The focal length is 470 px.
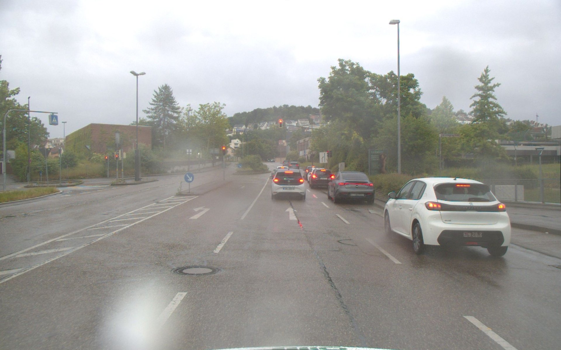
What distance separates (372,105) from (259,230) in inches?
1061

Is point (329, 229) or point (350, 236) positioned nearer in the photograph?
point (350, 236)

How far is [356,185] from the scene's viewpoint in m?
21.9

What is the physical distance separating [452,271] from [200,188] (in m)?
25.2

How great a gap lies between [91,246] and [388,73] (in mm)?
34643

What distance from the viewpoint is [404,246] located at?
32.6ft

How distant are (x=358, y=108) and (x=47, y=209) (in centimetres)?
2490

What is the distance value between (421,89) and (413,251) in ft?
100

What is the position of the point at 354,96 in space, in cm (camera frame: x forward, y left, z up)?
(3836, -565, 591)

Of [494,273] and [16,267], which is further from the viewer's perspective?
[494,273]

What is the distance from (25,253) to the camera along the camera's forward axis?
8640 millimetres

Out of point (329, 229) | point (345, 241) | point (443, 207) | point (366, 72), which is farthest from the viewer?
point (366, 72)

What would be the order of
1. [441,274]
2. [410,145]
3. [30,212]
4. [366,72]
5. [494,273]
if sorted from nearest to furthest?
[441,274], [494,273], [30,212], [410,145], [366,72]

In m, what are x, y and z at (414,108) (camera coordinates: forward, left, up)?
(37.07, -10.16, 4.76)

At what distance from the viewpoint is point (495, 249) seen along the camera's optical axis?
8833mm

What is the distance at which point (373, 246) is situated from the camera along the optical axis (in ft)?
32.6

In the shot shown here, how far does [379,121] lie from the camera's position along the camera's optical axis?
39262 millimetres

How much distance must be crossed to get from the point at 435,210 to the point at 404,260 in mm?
1054

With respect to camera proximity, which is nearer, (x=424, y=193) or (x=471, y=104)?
(x=424, y=193)

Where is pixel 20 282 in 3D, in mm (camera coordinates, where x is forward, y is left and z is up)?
(6457, 3615, -1438)

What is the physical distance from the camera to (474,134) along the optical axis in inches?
1757

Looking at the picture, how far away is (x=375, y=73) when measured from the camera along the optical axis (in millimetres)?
41105

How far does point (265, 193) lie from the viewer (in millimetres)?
29376
